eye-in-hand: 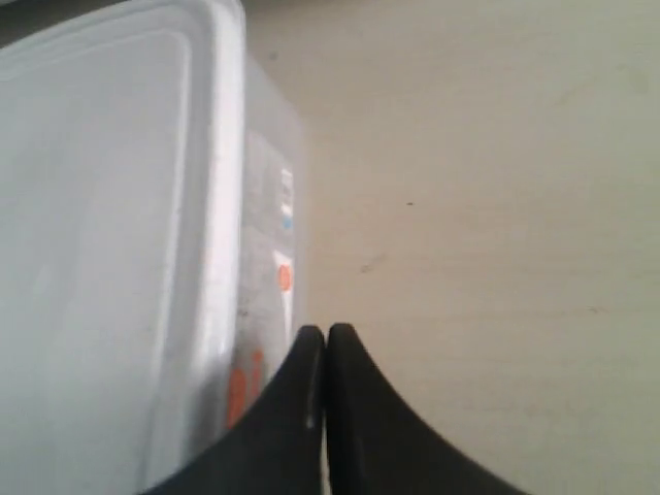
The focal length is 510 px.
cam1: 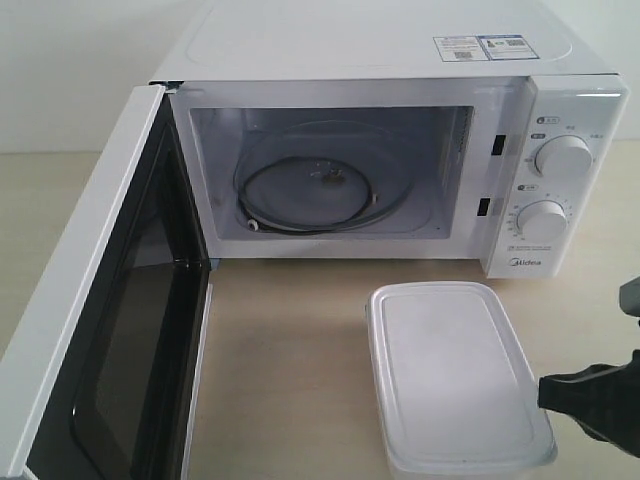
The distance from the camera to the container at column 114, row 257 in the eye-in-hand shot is 0.139 m.
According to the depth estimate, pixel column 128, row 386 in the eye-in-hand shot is 0.124 m from the camera.
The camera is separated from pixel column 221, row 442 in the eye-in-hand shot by 0.071 m.
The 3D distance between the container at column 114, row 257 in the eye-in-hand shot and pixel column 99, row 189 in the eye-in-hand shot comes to 0.025 m.
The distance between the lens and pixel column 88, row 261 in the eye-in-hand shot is 0.143 m.
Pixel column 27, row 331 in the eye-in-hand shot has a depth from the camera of 0.144 m.
